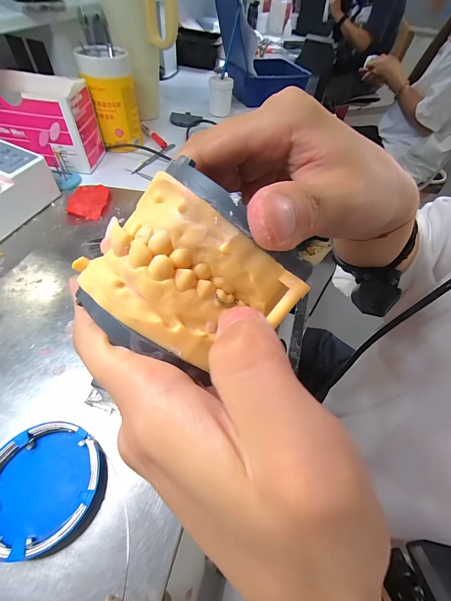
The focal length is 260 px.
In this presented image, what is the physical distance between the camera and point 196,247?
8.9cm

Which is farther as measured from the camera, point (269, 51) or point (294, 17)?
point (294, 17)

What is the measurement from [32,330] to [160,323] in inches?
9.68

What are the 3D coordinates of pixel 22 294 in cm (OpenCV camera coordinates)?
(-22.5, -0.7, 29.0)

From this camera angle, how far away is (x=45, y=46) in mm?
431

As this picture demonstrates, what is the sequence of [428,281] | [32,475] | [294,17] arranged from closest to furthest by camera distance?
1. [32,475]
2. [428,281]
3. [294,17]

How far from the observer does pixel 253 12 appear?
995 mm

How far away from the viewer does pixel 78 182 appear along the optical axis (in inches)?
16.55

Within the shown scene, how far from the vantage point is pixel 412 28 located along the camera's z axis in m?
1.575

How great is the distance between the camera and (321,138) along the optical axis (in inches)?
4.40

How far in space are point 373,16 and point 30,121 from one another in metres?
2.004

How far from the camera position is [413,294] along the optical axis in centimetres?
29.4

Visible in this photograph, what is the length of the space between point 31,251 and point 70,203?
92mm

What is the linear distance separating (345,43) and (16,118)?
79.29 inches

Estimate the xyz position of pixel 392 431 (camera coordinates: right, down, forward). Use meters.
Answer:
(0.152, 0.119, 0.238)

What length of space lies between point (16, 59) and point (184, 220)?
0.649 metres

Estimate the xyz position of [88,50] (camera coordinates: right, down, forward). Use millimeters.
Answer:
(-218, -397, 416)

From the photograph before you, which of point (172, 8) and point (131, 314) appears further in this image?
point (172, 8)

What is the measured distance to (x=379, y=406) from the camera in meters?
0.274

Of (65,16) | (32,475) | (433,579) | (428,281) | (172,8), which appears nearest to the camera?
(433,579)

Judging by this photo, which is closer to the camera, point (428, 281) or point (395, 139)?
point (428, 281)

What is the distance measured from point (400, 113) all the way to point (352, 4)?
1.094 m

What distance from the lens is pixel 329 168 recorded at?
0.375ft
